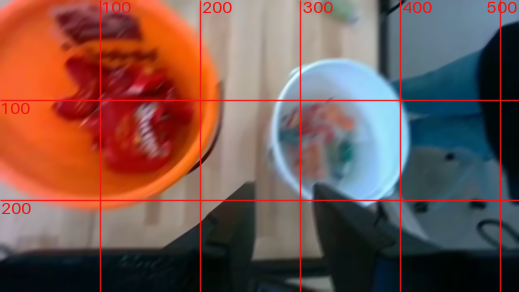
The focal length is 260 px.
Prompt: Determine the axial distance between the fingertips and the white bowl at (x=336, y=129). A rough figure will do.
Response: approx. 20 centimeters

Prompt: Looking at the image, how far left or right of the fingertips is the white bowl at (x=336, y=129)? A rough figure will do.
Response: 8 centimeters right

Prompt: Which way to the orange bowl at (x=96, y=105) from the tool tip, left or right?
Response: left

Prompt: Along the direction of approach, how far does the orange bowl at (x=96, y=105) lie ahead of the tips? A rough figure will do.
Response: approx. 16 centimeters

